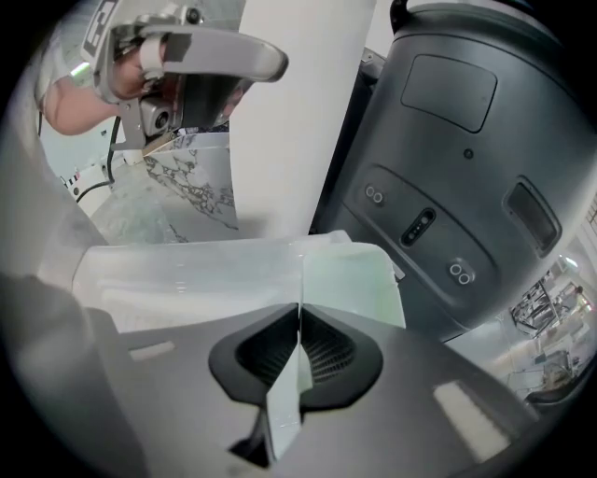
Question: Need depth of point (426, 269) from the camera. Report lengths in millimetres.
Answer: 223 mm

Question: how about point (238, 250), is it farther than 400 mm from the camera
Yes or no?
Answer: No

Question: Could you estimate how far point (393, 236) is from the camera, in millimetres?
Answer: 278 mm

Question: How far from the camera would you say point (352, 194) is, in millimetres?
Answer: 356 mm

